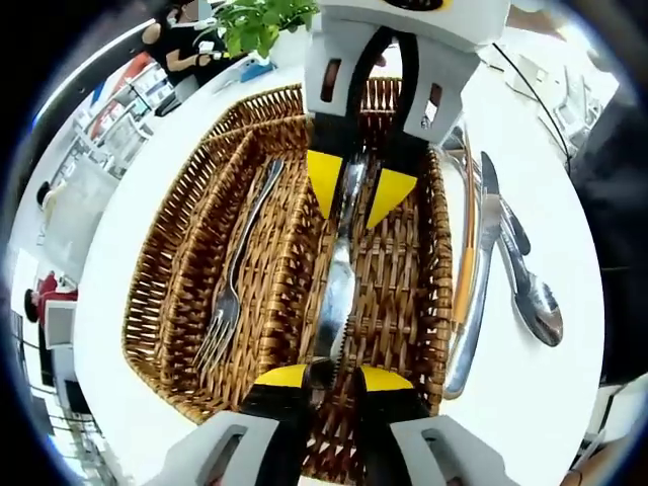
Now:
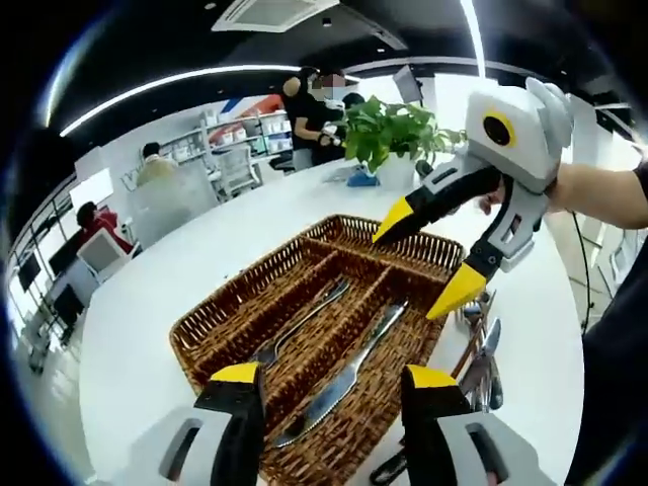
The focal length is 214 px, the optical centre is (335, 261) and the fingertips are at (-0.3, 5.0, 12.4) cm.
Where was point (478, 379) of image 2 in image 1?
[498, 226]
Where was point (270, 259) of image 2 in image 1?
[178, 186]
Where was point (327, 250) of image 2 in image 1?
[240, 137]
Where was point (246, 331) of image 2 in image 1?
[185, 291]
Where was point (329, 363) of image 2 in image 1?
[308, 269]
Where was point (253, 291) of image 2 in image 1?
[177, 235]
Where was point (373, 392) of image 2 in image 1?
[385, 281]
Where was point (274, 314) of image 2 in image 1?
[209, 244]
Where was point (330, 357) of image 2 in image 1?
[305, 261]
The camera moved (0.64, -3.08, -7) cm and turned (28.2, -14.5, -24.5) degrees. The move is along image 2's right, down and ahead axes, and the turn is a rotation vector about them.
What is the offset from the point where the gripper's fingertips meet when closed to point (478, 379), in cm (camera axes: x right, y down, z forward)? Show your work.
Same point in image 1: (498, 226)
Lens distortion: large, but it has little effect on this depth
Without the rotation = (498, 226) rotated by (-28.2, 14.5, 24.5) degrees = (618, 464)
Parallax in x = 618 - 478 = 140 px
Pixels from centre = 618 - 335 = 283 px
Depth = (focal length · move right - pixels from centre · move ahead) / parallax = (214 · 0.64 - 283 · (-7)) / 140 = (136.96 - (-1981)) / 140 = 2117.96 / 140 = 15.1 cm
Right of the camera ≈ 13.9 cm
Down from the camera ≈ 11.5 cm
Offset = (right, down, depth) - fingertips = (13.9, 11.5, 15.1) - (-0.3, 5.0, 12.4) = (14.2, 6.5, 2.7) cm
Between the fingers? no
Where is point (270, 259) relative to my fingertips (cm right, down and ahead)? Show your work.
Same point in image 1: (178, 186)
Lens distortion: too large to triangulate
Estimated depth ≈ 31.5 cm
Right of the camera ≈ -9.9 cm
Down from the camera ≈ -0.3 cm
Offset = (right, down, depth) - fingertips = (-9.9, -0.3, 31.5) - (-0.3, 5.0, 12.4) = (-9.6, -5.3, 19.1) cm
Between the fingers? no
